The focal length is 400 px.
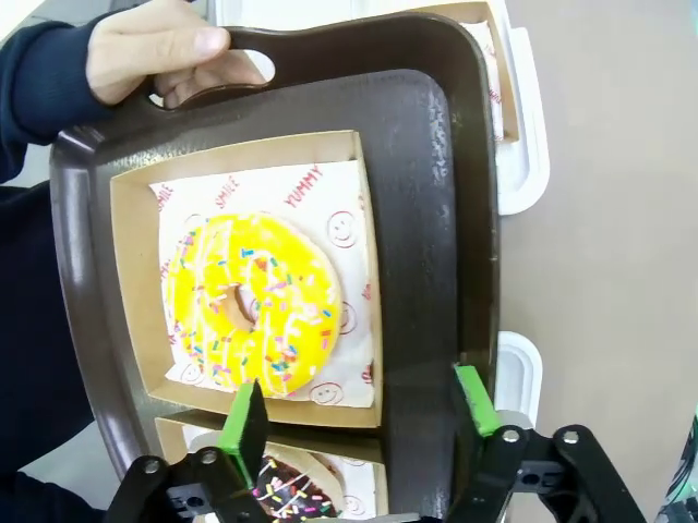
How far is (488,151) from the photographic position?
14.1 centimetres

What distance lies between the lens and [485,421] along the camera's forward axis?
10.7 cm

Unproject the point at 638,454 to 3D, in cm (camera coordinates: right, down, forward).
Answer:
(36.8, 23.9, 36.2)

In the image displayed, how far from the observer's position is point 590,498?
0.225 ft

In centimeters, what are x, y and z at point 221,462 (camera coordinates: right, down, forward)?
(-3.3, 5.1, 9.0)

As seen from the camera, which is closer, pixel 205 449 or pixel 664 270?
pixel 205 449

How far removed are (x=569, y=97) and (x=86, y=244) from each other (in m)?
0.448

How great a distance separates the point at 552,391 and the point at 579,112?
0.296 m

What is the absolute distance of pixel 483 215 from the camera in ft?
0.494

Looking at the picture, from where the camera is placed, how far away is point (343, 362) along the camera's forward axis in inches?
7.27

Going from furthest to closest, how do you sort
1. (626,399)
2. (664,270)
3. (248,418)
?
1. (626,399)
2. (664,270)
3. (248,418)

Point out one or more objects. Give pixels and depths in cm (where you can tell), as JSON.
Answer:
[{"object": "tray", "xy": [421, 162], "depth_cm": 17.5}, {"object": "yellow donut", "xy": [250, 303]}]

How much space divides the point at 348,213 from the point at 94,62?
0.152 m

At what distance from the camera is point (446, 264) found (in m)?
0.179

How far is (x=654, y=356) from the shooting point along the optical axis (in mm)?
343

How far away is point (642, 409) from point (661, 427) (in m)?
0.051

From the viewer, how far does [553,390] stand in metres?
0.379

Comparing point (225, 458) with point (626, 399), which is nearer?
point (225, 458)
